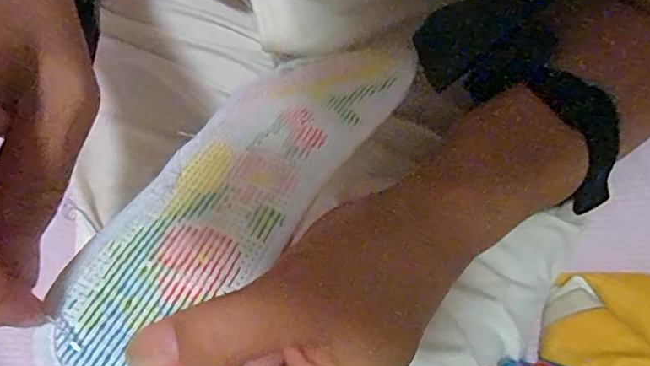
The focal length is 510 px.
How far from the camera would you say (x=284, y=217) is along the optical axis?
0.18 metres

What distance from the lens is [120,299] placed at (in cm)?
15.6

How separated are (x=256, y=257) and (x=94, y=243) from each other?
0.06m

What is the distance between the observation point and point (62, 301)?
0.500ft

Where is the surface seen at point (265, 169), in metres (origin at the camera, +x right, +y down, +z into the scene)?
(-0.023, -0.005, 0.195)

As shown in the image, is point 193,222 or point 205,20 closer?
point 193,222

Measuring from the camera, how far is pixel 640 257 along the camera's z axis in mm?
588

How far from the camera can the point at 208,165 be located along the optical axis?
195 mm

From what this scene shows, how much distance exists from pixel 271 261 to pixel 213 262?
2.0 cm

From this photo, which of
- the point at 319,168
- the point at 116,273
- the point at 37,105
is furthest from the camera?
the point at 319,168

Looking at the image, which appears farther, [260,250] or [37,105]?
[260,250]

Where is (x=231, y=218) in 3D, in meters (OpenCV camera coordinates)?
(-0.034, 0.013, 0.180)

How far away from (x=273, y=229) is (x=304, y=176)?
0.082ft

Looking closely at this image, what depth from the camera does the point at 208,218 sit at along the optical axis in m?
0.18

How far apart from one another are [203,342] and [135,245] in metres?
0.05

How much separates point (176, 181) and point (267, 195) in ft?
0.11

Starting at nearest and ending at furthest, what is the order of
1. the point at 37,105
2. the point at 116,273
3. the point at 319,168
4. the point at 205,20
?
the point at 37,105 → the point at 116,273 → the point at 319,168 → the point at 205,20

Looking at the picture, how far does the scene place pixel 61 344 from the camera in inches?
5.73

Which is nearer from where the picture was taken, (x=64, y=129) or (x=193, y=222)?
(x=64, y=129)

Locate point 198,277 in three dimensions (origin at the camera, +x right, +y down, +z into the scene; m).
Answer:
(-0.042, 0.032, 0.166)

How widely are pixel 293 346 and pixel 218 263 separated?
3.9 centimetres

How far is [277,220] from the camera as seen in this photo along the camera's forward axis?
0.18 m

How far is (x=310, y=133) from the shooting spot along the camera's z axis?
0.680ft
